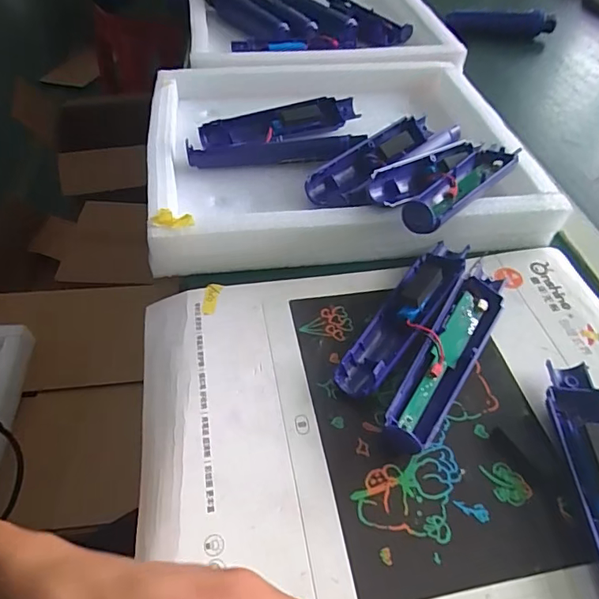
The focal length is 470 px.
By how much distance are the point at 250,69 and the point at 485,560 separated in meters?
0.53

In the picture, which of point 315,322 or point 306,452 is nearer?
point 306,452

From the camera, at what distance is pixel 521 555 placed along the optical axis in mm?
260

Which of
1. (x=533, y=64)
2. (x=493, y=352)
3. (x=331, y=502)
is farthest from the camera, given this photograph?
(x=533, y=64)

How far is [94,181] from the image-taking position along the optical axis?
1469 mm

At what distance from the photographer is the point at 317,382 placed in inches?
12.98

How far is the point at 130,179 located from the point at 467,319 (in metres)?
1.35

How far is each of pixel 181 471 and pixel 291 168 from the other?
0.976 ft

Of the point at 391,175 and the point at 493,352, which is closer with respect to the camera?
the point at 493,352

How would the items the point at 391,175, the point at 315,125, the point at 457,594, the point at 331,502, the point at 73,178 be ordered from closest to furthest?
the point at 457,594 → the point at 331,502 → the point at 391,175 → the point at 315,125 → the point at 73,178

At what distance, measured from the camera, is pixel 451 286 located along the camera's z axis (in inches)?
14.21

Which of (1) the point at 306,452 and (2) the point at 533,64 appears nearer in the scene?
(1) the point at 306,452

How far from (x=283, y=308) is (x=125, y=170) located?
124.3 centimetres

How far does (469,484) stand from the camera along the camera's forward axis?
0.28 metres

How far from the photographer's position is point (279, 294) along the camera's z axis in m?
0.38

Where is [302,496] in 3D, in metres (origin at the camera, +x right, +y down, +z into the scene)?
(0.002, 0.116, 0.277)

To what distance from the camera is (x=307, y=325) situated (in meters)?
0.36

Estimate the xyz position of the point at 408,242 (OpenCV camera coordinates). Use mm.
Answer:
(92, -49, 400)

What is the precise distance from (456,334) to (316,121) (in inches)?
10.89

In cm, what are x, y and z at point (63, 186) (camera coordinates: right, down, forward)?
(-72.5, -34.6, 145.2)

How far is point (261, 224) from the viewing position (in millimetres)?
369

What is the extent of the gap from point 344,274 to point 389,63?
13.63 inches

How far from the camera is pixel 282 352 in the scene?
34.5 centimetres
